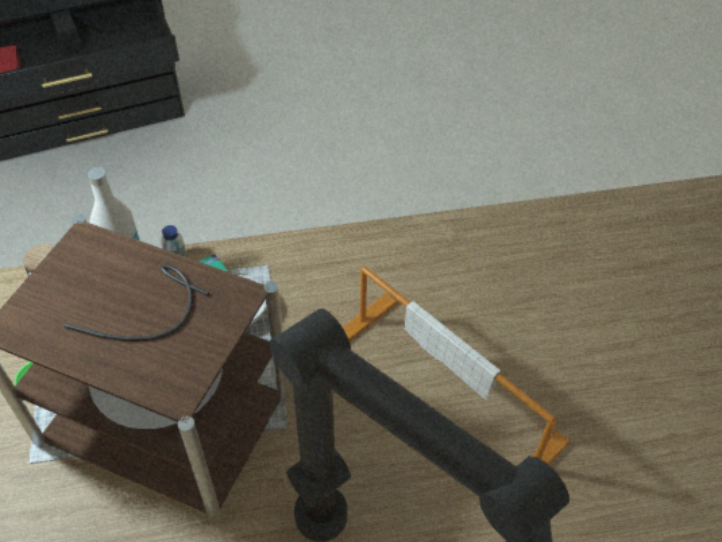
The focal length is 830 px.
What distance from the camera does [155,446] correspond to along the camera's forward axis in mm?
1259

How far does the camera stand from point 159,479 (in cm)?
139.3

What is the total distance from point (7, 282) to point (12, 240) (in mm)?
1066

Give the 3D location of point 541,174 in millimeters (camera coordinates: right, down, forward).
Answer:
(623, -332, 2857)

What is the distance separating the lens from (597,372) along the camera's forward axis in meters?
1.545

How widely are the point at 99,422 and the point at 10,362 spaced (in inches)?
14.40

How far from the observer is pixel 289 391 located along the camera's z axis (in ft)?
4.917

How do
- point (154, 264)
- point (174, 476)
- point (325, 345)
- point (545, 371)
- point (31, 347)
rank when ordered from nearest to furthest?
point (325, 345)
point (31, 347)
point (154, 264)
point (174, 476)
point (545, 371)

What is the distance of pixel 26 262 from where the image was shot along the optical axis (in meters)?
1.536

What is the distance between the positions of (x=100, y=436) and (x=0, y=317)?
0.323m

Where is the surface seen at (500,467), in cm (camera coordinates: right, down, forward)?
(15.0, 21.1, 89.5)

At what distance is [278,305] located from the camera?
1284mm

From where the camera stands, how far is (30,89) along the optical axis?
242.8 cm

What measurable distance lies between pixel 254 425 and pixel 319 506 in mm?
242

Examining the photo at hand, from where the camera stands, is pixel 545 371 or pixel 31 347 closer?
pixel 31 347

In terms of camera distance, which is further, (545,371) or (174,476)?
(545,371)

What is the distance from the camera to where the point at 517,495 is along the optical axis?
87.3cm

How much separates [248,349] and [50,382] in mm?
318

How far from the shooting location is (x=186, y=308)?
1230mm

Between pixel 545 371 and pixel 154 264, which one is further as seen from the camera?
pixel 545 371

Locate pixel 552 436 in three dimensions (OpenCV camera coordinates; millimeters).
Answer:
(334, 288, 1449)

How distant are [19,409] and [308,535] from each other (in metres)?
0.508

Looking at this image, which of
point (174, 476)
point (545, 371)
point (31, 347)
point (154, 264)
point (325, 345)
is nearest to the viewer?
point (325, 345)
